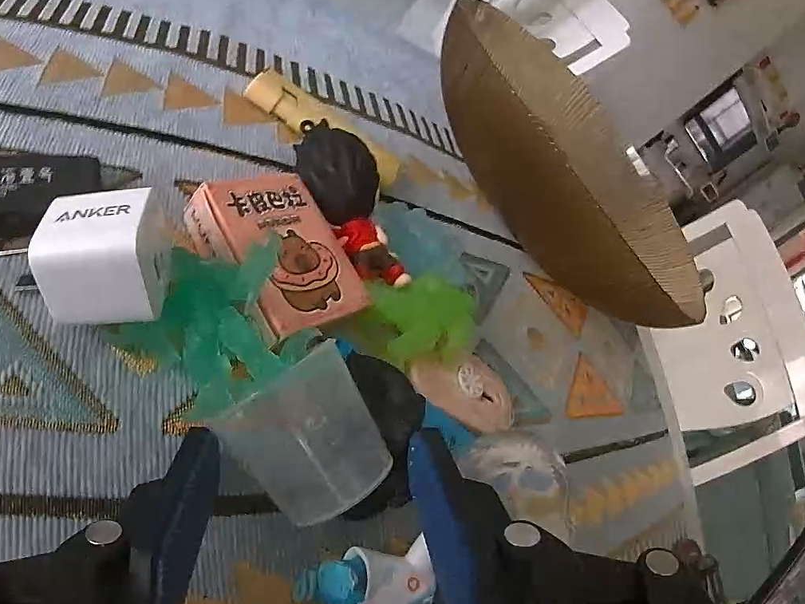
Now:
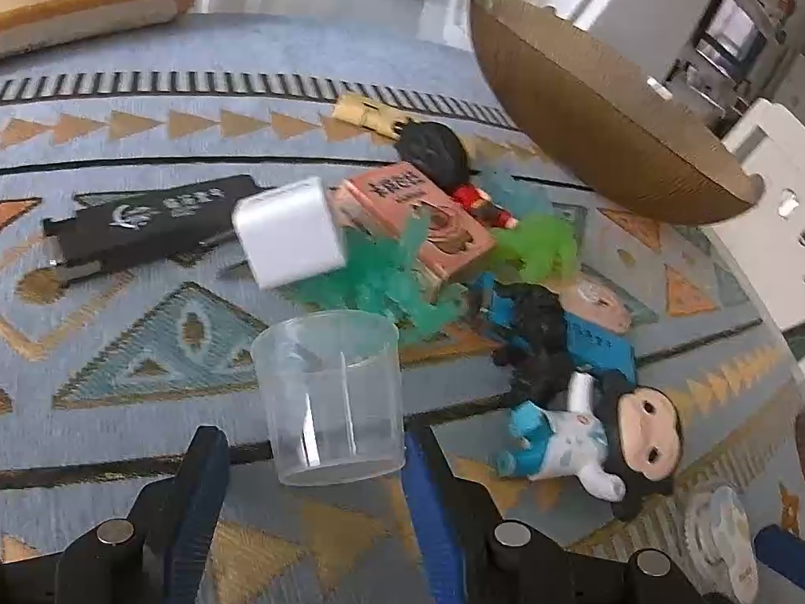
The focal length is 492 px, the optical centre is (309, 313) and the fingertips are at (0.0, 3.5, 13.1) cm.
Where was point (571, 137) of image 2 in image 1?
[516, 188]
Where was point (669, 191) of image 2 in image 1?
[609, 281]
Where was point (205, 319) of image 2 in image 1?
out of view
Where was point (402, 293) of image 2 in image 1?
[241, 340]
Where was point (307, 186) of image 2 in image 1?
[128, 207]
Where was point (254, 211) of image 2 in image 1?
[52, 229]
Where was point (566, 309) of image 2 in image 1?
[434, 404]
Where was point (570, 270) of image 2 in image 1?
[459, 350]
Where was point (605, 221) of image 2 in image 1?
[527, 289]
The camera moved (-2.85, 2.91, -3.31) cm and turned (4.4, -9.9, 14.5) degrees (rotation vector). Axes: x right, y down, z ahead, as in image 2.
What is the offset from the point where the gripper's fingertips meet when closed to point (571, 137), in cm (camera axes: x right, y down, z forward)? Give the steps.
Match in image 1: (516, 188)
Lens distortion: too large to triangulate
Depth by eye: about 24.0 cm
Right of the camera: about 15.0 cm
Down from the camera: about -10.1 cm
From the fingertips = (right, down, depth) - fingertips = (15.0, -10.1, 24.0) - (0.0, 3.5, 13.1) = (15.0, -13.6, 10.9) cm
Would closing now pinch that exact spot? no
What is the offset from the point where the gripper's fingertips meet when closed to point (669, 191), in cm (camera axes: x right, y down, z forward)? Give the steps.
Match in image 1: (609, 281)
Lens distortion: too large to triangulate
Depth by eye: about 22.3 cm
Right of the camera: about 20.9 cm
Down from the camera: about -7.1 cm
From the fingertips = (right, down, depth) - fingertips = (20.9, -7.1, 22.3) - (0.0, 3.5, 13.1) = (20.9, -10.6, 9.2) cm
Would closing now pinch that exact spot? no
